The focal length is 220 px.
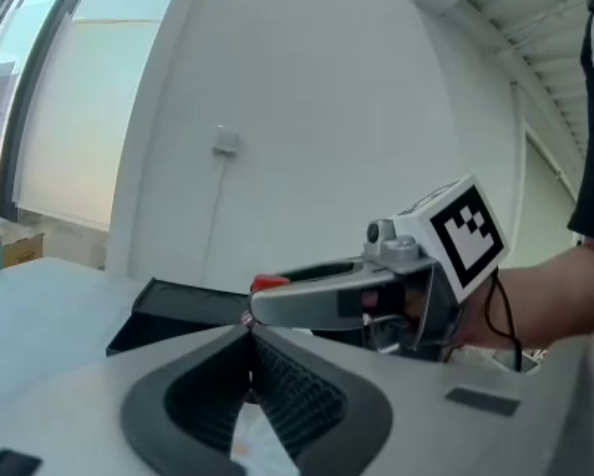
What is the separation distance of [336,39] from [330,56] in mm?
111

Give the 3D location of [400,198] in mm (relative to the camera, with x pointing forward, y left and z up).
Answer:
(987, -467, 170)

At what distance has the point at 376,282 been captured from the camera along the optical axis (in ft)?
0.51

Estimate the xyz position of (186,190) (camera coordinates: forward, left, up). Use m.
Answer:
(0.712, 0.389, 0.168)

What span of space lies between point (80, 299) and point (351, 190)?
968 millimetres

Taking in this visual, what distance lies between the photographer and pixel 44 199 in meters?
0.76

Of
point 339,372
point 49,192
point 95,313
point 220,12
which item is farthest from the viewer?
point 49,192

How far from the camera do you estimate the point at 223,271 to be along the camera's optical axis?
80.2 centimetres

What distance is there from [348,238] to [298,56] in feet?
2.53

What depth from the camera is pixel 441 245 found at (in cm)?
14.2

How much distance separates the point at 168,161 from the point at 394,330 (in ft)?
2.65

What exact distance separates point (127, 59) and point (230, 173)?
1.03 metres

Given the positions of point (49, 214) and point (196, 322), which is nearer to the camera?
point (196, 322)

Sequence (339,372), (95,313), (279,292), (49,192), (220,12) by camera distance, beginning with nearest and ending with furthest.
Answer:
(339,372)
(279,292)
(95,313)
(220,12)
(49,192)

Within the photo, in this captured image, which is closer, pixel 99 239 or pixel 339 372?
pixel 339 372

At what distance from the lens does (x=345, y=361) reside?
7.7cm

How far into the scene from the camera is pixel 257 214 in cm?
80.5

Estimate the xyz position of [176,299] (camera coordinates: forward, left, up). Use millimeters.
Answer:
(417, 249, -137)

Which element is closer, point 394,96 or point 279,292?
point 279,292

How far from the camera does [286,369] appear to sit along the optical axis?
0.267 ft

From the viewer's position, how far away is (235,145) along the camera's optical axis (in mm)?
727

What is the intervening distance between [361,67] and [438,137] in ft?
1.70

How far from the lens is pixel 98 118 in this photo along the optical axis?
0.80 metres
